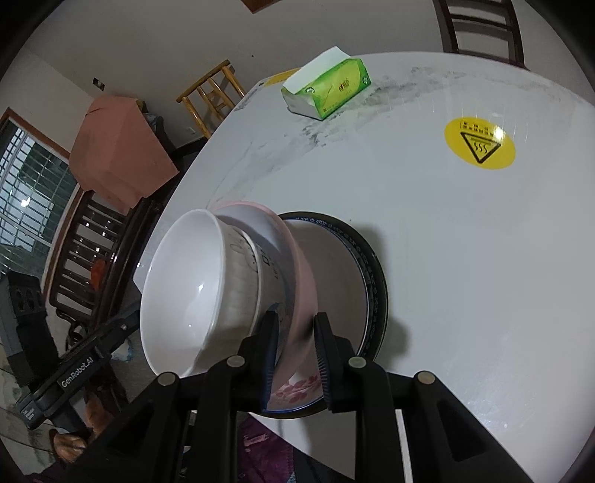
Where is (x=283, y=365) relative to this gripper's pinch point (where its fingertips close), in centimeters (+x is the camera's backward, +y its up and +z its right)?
(1.8, -2.1, -0.6)

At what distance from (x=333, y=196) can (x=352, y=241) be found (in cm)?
9.7

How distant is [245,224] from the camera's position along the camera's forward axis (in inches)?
6.28

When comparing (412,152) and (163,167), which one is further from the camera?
(163,167)

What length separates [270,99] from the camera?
0.46 metres

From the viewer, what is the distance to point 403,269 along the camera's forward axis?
186 mm

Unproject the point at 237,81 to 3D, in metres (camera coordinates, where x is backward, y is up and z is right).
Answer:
(-1.000, 1.009, -0.325)

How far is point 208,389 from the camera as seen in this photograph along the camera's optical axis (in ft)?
0.21

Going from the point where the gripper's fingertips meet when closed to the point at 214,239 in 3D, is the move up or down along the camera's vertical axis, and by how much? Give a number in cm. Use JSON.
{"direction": "up", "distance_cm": 5.0}

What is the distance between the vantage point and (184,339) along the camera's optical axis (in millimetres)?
162

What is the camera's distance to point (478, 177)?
0.565 feet

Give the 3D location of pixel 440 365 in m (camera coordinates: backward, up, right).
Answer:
(-0.140, -0.086, 0.117)

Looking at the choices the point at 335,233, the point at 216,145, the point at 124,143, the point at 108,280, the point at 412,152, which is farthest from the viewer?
the point at 108,280

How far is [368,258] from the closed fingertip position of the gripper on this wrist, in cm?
7.8

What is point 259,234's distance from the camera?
156 mm

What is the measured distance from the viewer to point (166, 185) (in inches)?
82.55

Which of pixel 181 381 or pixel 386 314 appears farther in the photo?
pixel 386 314

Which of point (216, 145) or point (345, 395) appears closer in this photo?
point (345, 395)

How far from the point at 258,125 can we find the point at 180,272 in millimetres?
389

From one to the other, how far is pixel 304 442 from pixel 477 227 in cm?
25.8

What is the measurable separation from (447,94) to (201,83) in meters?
1.37

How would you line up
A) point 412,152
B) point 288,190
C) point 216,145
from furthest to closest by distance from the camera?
point 216,145
point 288,190
point 412,152

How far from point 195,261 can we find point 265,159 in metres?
0.25

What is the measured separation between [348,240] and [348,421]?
15.7 cm

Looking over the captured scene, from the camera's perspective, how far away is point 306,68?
0.28 meters

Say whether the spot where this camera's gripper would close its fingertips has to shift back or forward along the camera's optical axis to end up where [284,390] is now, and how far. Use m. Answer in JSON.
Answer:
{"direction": "forward", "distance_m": 0.040}

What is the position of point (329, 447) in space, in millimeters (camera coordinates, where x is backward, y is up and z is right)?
(-151, -171, 32)
